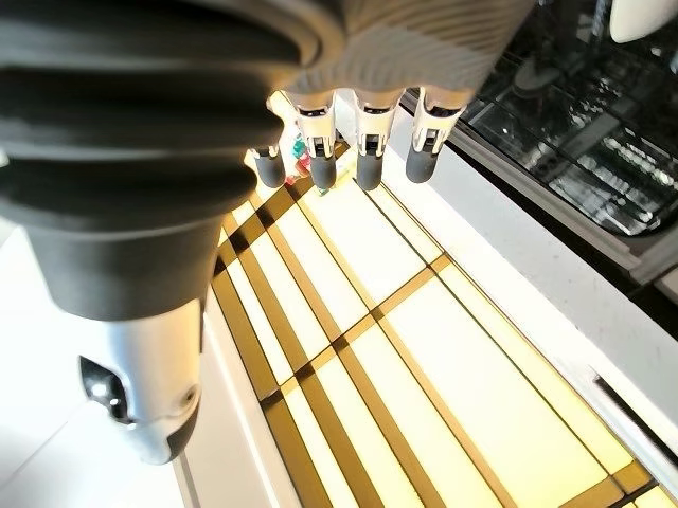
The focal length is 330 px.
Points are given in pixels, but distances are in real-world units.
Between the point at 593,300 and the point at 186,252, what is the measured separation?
26.6 cm

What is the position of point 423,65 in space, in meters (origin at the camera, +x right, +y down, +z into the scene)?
(0.023, -0.048, 0.078)

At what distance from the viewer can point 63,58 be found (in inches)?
1.62

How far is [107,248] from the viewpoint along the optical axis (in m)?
0.053

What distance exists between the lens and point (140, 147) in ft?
0.160

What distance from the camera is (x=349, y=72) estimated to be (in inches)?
3.11

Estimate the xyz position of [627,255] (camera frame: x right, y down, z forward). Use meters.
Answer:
(0.238, -0.011, 0.261)

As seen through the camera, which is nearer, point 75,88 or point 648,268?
point 75,88

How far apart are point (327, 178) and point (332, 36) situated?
122 mm

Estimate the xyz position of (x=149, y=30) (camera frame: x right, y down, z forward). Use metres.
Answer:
(-0.022, -0.031, 0.042)

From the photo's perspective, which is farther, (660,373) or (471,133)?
(471,133)

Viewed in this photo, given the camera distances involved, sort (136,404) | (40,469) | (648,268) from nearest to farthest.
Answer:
(136,404) < (648,268) < (40,469)

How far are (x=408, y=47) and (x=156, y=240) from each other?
0.065 meters

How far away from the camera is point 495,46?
7.5 centimetres

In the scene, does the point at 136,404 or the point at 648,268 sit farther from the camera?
the point at 648,268

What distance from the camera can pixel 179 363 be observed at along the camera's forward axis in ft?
0.230

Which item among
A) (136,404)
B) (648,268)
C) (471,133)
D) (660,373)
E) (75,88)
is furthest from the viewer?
(471,133)

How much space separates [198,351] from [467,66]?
9.2 centimetres

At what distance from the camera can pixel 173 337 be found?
66mm

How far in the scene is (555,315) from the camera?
252mm

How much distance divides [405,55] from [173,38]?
5.2 cm

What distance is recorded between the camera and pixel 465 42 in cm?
7.3

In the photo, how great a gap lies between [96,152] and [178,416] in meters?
0.057
